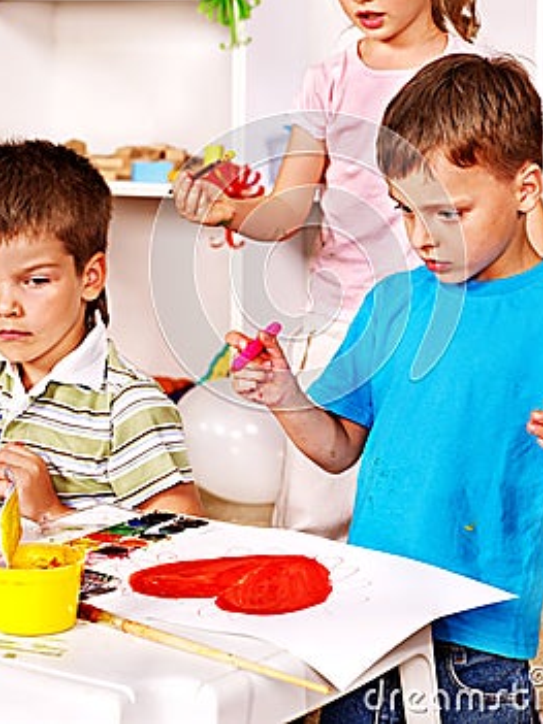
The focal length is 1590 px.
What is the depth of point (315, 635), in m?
1.059
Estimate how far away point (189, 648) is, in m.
0.977
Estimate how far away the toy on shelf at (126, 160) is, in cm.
317.0
